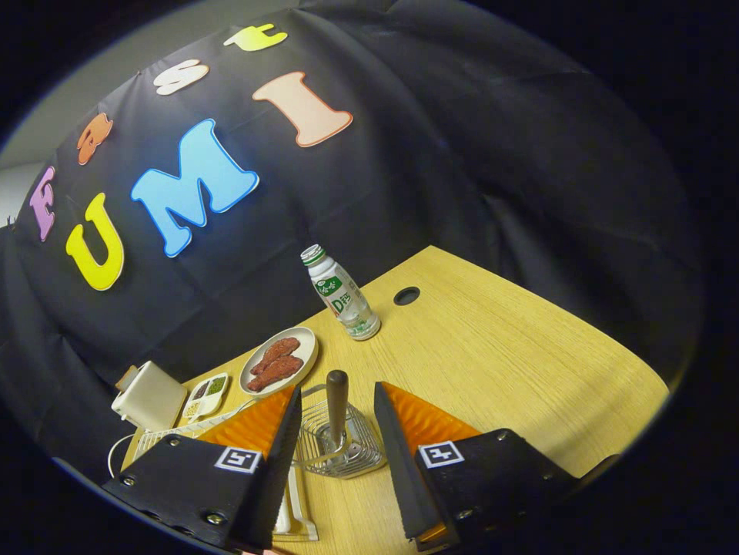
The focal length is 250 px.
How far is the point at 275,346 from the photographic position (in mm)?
510

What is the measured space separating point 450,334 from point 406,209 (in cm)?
40.8

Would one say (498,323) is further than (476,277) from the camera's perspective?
No

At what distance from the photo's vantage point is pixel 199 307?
576 millimetres

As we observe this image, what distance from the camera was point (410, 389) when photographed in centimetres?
27.6

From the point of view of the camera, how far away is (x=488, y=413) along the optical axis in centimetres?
19.5

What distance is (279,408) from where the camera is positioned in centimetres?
10.3

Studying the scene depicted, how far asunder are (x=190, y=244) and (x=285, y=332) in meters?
0.367

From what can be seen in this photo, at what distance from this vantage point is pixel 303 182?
1.804 feet

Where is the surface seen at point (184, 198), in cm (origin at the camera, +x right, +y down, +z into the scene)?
(-46.9, -24.6, 49.5)

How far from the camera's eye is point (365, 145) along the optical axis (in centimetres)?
55.1

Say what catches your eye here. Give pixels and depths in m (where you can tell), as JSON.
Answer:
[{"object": "wire basket", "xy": [341, 451]}, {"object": "white box", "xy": [148, 397], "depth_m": 0.365}, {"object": "small drink bottle", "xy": [341, 295], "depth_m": 0.373}, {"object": "white dish rack", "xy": [156, 436]}, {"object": "wooden table", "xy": [491, 362], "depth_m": 0.253}, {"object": "small divided dish", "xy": [206, 395], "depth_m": 0.451}]

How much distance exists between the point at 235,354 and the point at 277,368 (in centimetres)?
30.1

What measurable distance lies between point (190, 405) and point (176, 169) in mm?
716

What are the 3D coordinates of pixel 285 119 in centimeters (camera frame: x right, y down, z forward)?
(-19.3, -46.4, 49.6)

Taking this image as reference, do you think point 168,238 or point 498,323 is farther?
point 168,238

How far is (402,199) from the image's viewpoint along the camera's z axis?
0.611 metres

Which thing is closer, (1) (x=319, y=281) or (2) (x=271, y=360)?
(1) (x=319, y=281)
